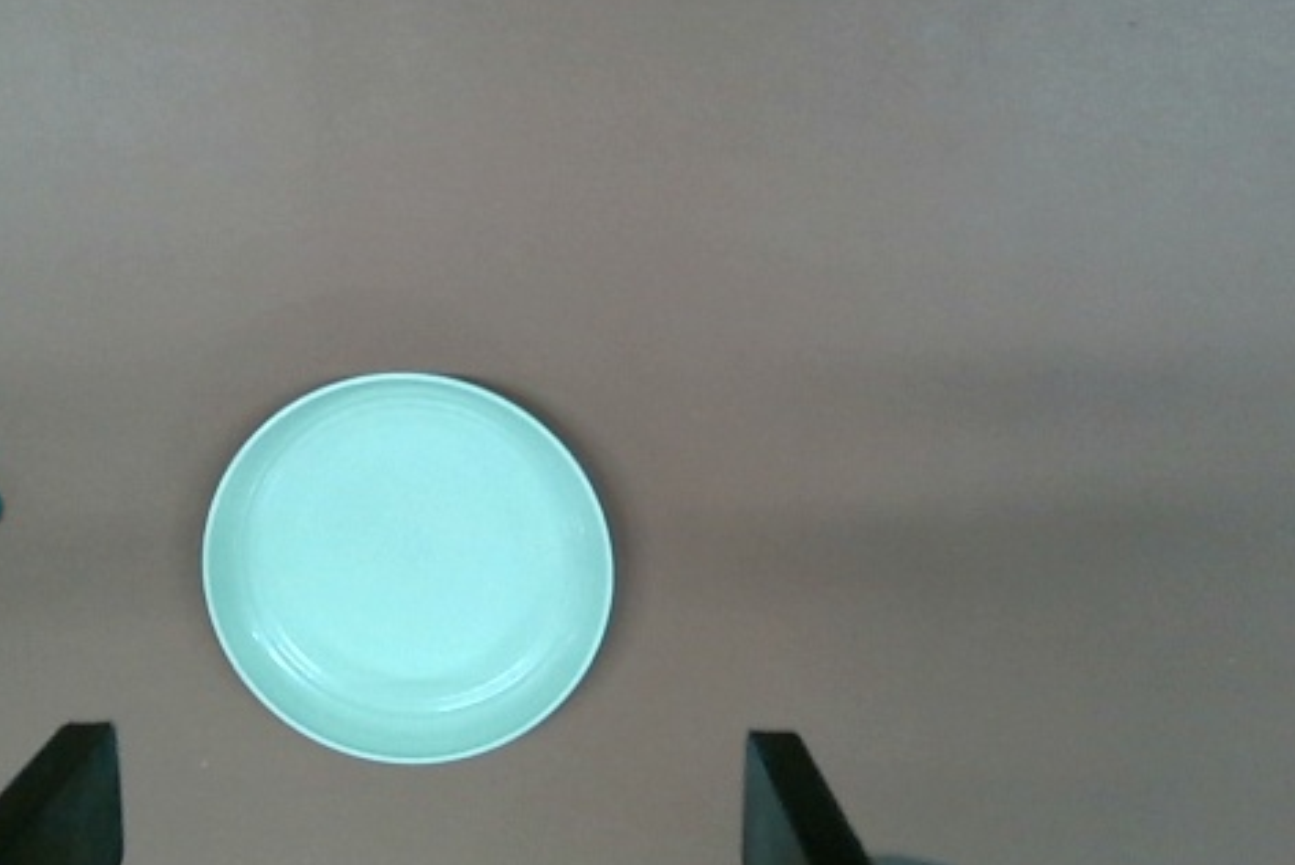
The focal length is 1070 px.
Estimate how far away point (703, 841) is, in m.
0.56
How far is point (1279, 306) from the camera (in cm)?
49.3
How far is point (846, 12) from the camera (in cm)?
47.9
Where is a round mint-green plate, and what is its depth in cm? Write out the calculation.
Location: (410, 561)
Edges: (204, 568), (610, 568)
Apparent size = 610 - 204 = 406 px
Actual size ≈ 19.6 cm
Distance from the camera = focal length · actual size / apparent size = 1070 · 19.6 / 406 = 51.7 cm
